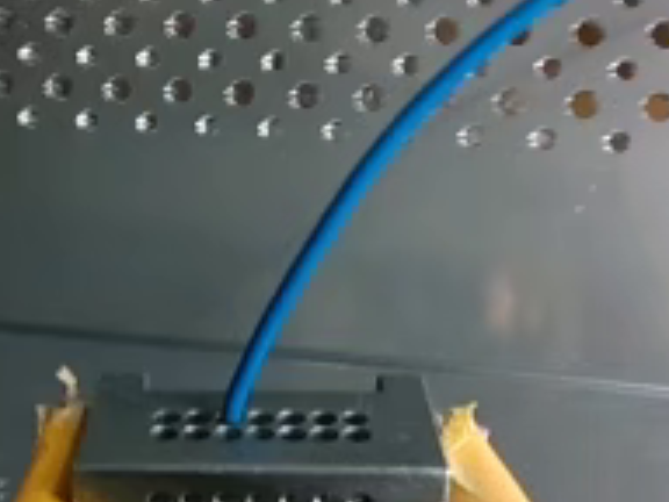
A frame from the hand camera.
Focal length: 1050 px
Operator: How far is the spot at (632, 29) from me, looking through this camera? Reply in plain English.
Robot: Along the camera's viewing axis, the spot at (632, 29) is 30.5cm out.
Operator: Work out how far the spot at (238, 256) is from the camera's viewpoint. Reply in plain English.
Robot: From where the picture was taken, the spot at (238, 256) is about 32.5cm away.
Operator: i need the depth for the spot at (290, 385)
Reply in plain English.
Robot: The distance from the camera to the spot at (290, 385) is 32.5cm.
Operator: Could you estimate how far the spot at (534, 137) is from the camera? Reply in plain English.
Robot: The spot at (534, 137) has a depth from the camera of 31.0cm.
